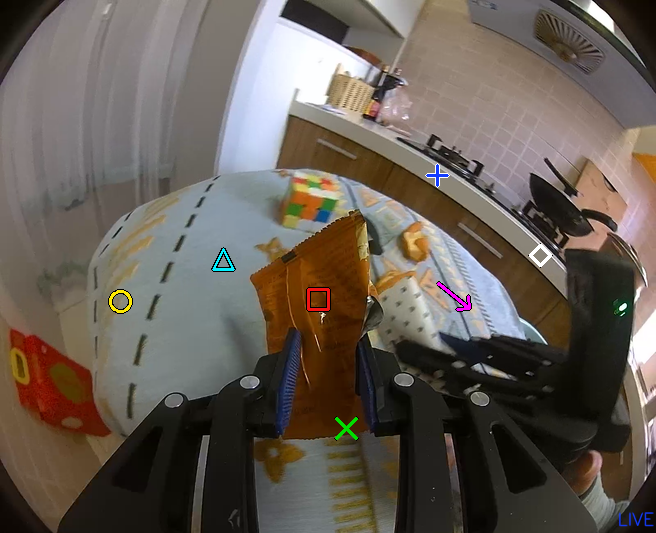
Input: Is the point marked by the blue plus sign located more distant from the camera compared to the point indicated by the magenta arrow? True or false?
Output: true
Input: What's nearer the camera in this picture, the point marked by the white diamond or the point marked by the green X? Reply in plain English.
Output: Between the point marked by the white diamond and the point marked by the green X, the one closer to the camera is the point marked by the green X.
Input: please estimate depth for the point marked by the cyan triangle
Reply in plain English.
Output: The point marked by the cyan triangle sits 237 mm from the camera.
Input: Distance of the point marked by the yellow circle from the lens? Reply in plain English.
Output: Relative to the camera, the point marked by the yellow circle sits at a depth of 159 mm.
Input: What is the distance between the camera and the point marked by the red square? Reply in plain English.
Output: In camera coordinates, the point marked by the red square has a depth of 117 mm.
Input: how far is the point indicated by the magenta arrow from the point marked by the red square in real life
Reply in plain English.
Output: The Euclidean distance from the point marked by the red square to the point indicated by the magenta arrow measures 310 mm.
